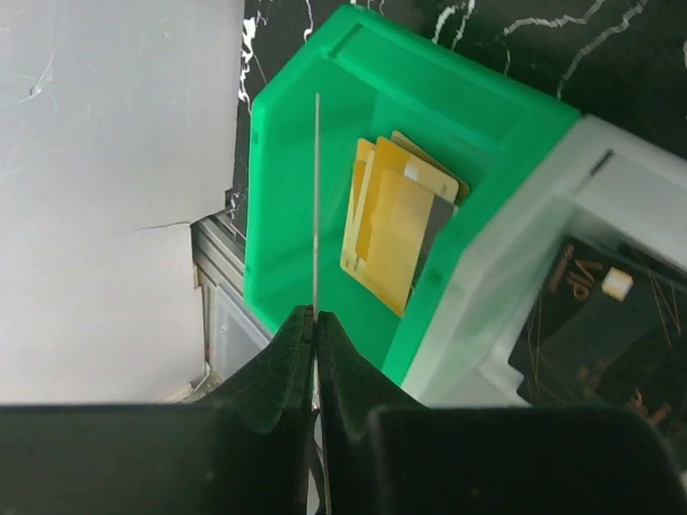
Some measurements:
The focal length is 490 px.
Quick one: depth of the spot at pixel (419, 164)?
Answer: 25.1cm
please estimate depth for the spot at pixel (553, 58)
Answer: 20.0cm
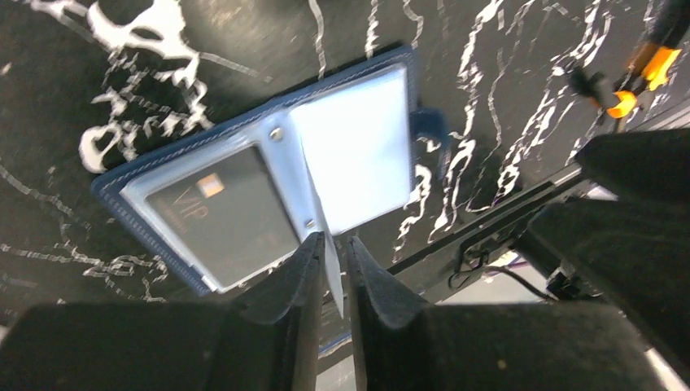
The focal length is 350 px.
Quick one: depth of the spot at pixel (573, 259)?
Answer: 9.2cm
please estimate depth for the spot at pixel (653, 80)
Answer: 30.9cm
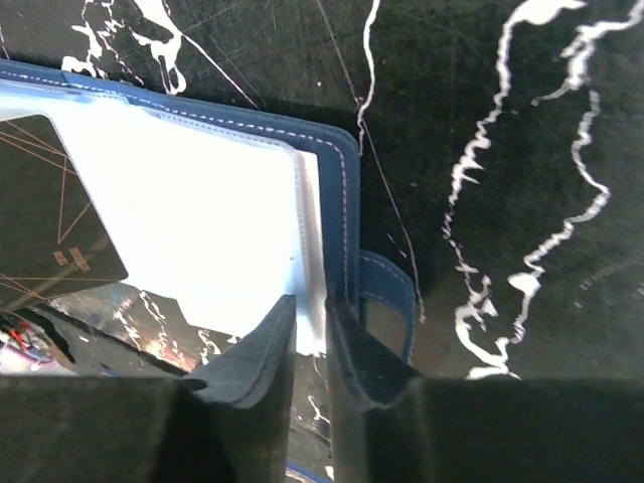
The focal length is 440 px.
Quick one: depth of the spot at pixel (511, 28)?
Answer: 7.8cm
please estimate depth for the spot at pixel (123, 349)
Answer: 33.4cm
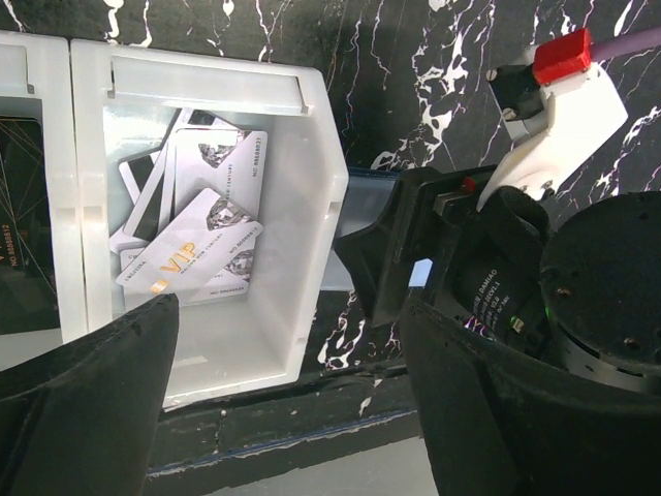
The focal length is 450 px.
Quick one: depth of the spot at pixel (295, 424)?
Answer: 45.4cm
please estimate depth for the spot at pixel (100, 367)
Answer: 8.8cm
